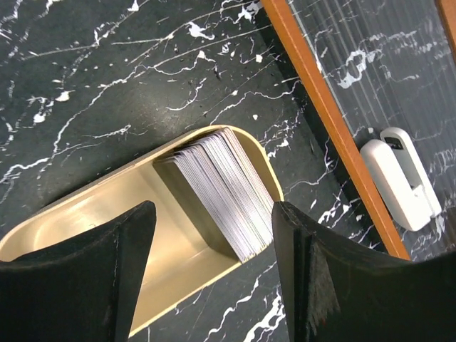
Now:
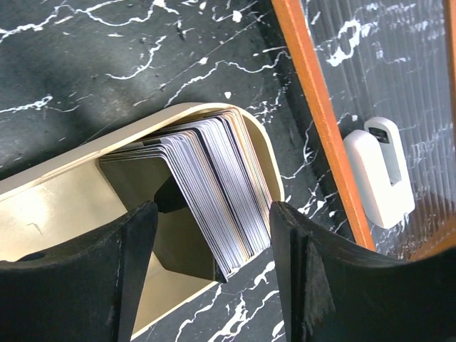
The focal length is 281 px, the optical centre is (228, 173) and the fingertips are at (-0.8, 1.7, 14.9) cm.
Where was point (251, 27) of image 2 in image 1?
[271, 65]
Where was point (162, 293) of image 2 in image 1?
[206, 270]
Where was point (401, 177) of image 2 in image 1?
[421, 180]
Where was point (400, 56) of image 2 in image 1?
[408, 75]
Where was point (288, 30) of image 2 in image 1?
[297, 64]
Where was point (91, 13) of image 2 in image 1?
[157, 68]
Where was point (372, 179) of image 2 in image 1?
[391, 183]
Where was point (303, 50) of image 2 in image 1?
[311, 77]
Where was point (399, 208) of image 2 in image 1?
[424, 211]
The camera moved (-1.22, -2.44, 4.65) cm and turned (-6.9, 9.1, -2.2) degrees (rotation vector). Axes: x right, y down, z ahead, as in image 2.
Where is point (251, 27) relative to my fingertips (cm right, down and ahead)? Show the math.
Same point in image 1: (271, 65)
Lens distortion: small
Without the rotation = (271, 65) rotated by (6.9, -9.1, 2.2) degrees = (232, 27)
Disparity in x = 232 - 251 = -19 px
Pixels from centre = 232 - 228 = 4 px
Depth = (focal length · move right - pixels from centre · move ahead) / disparity = (281 · (-1.22) - 4 · 4.65) / (-19) = (-342.82 - 18.6) / (-19) = -361.42 / (-19) = 19.0 cm
Right of the camera = (x - centre x) · depth / focal length = (251 - 228) · 19.0 / 281 = 1.6 cm
Down from the camera = (y - centre y) · depth / focal length = (27 - 173) · 19.0 / 281 = -9.9 cm
From the fingertips = (right, down, depth) - fingertips = (1.6, -9.9, 19.0) - (-0.8, 1.7, 14.9) = (2.4, -11.6, 4.1) cm
If I closed now, would that point be between the fingertips? no
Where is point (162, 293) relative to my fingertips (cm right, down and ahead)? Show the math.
Same point in image 1: (206, 270)
Lens distortion: small
Without the rotation = (206, 270) rotated by (6.9, -9.1, 2.2) degrees = (159, 234)
Disparity in y = 234 - 293 = -59 px
Pixels from centre = 234 - 173 = 61 px
Depth = (focal length · move down - pixels from centre · move ahead) / disparity = (281 · (-2.44) - 61 · 4.65) / (-59) = (-685.64 - 283.65) / (-59) = -969.29 / (-59) = 16.4 cm
Right of the camera = (x - centre x) · depth / focal length = (162 - 228) · 16.4 / 281 = -3.9 cm
Down from the camera = (y - centre y) · depth / focal length = (293 - 173) · 16.4 / 281 = 7.0 cm
From the fingertips = (right, down, depth) - fingertips = (-3.9, 7.0, 16.4) - (-0.8, 1.7, 14.9) = (-3.1, 5.3, 1.5) cm
If I closed now, would that point be between the fingertips? no
